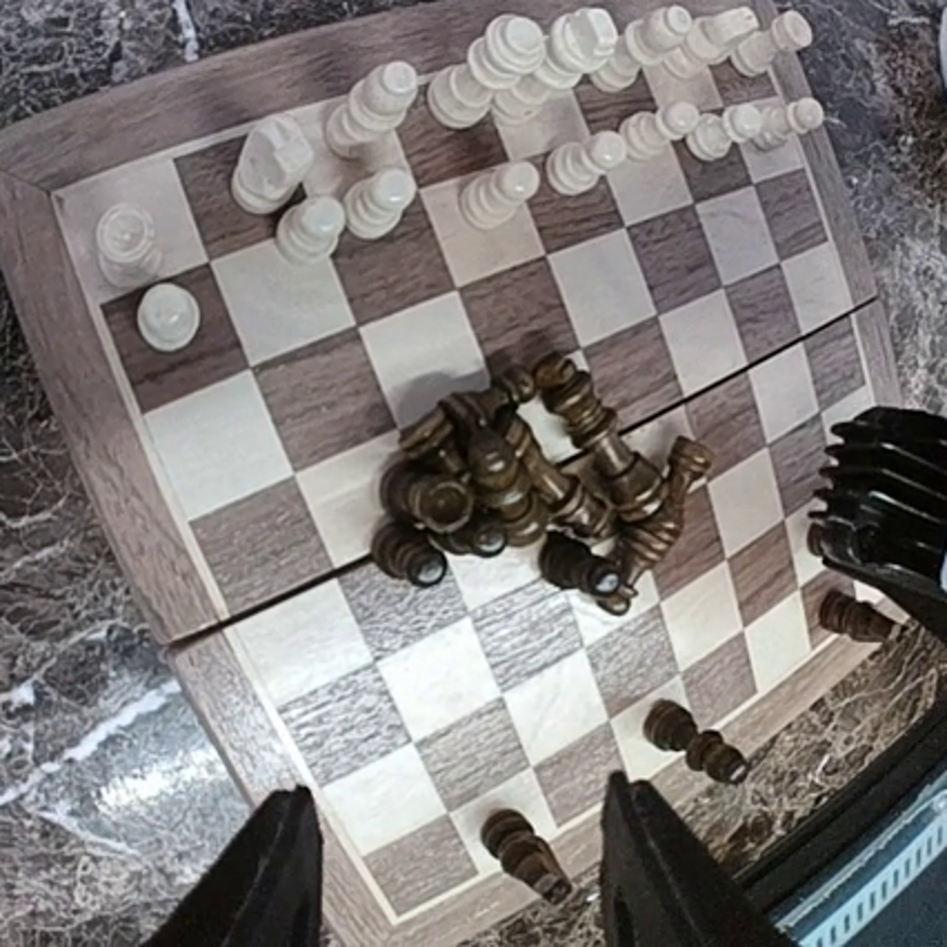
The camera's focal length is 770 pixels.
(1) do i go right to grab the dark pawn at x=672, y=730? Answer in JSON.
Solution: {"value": true}
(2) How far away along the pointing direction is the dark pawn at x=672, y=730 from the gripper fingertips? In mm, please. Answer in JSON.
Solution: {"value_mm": 107}
